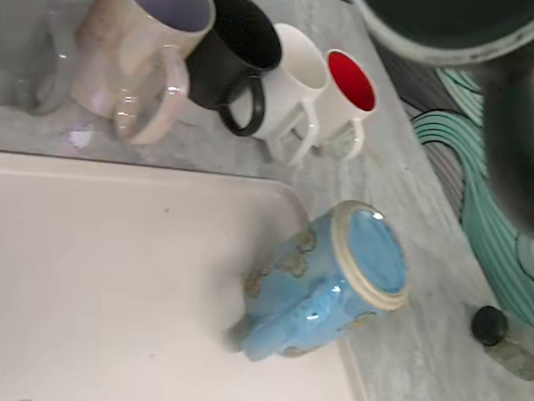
For someone looking through this camera's viewfinder, is the small bottle at (491,326) on their right or left?
(a) right (b) left
a
If you flipped this picture across its horizontal axis, on which side of the blue mug would the small bottle at (491,326) be: right or left?
(a) right (b) left
a
Using a heat-style depth colormap where near is light and far is dark, would the blue mug or the small bottle at (491,326) be the darker patch? Choose the small bottle at (491,326) or the blue mug.
(a) the blue mug (b) the small bottle
b
